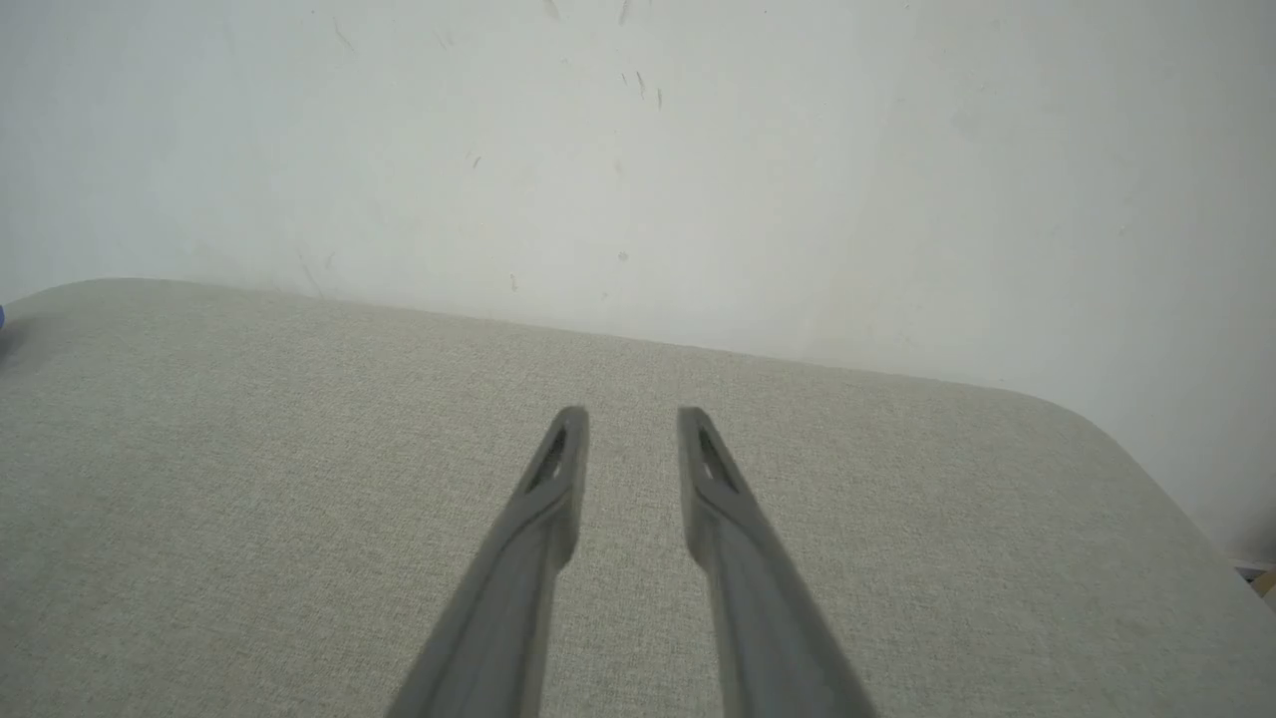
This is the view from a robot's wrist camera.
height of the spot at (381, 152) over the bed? It's 11.2 cm up.
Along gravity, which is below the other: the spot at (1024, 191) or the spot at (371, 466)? The spot at (371, 466) is lower.
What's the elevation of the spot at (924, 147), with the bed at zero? It's 17.8 cm up.
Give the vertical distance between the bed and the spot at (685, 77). It's 20.7 cm up.
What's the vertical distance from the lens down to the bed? The camera is at 21.9 cm.
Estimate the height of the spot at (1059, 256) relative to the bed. Its height is 10.1 cm.
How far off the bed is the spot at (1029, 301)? Its height is 5.2 cm.
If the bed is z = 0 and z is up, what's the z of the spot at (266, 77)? It's 17.2 cm up.
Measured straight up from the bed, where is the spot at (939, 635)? Its height is 0.0 cm.
